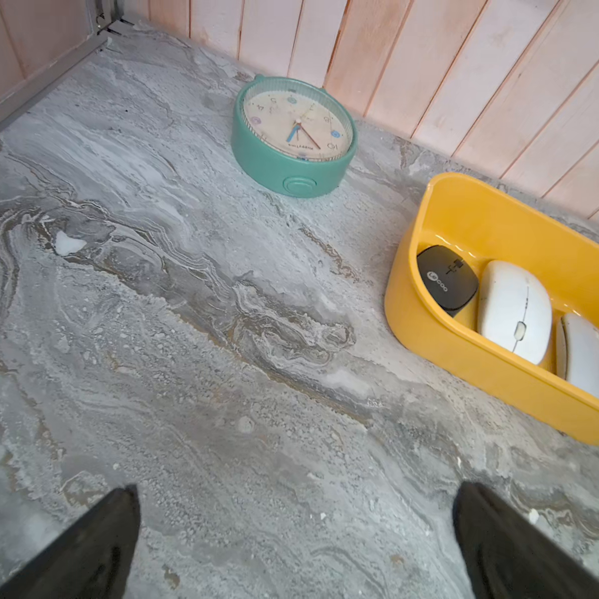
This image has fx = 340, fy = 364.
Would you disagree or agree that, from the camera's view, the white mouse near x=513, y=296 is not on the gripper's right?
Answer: Disagree
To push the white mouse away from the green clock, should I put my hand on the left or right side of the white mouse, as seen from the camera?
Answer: Left
